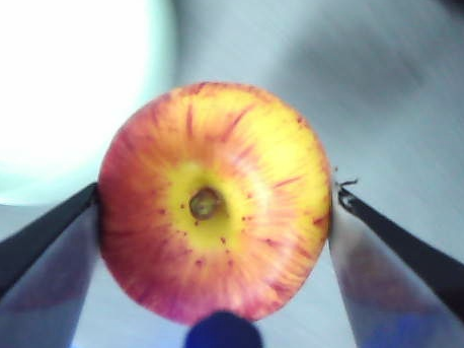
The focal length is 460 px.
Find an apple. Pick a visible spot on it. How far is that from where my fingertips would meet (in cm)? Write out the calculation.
Where the fingertips would meet: pixel (216, 195), depth ≈ 13.4 cm
Apple: pixel (214, 179), depth ≈ 12.6 cm
Forward = object depth − fingertip depth = 12.6 − 13.4 = -0.8 cm
Right of the fingertips ≈ -0.1 cm
Down from the fingertips ≈ -0.6 cm
Total distance = √(forward² + right² + down²) = √((-0.8)² + (-0.1)² + (-0.6)²) = 1.0 cm
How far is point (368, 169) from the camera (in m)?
0.262
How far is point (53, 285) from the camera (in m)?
0.100
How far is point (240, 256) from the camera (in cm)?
12.4
